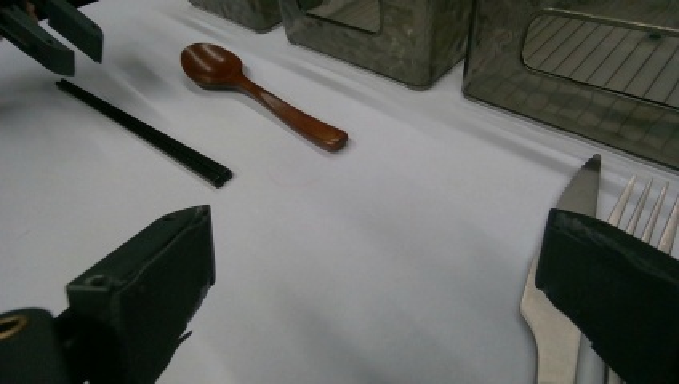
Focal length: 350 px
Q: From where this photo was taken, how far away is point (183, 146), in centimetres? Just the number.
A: 22.8
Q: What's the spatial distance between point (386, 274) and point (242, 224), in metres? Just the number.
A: 0.079
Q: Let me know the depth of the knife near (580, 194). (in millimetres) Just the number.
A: 160
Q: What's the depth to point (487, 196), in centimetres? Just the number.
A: 17.1
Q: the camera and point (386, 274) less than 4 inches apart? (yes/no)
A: no
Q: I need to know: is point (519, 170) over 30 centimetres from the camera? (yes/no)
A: no
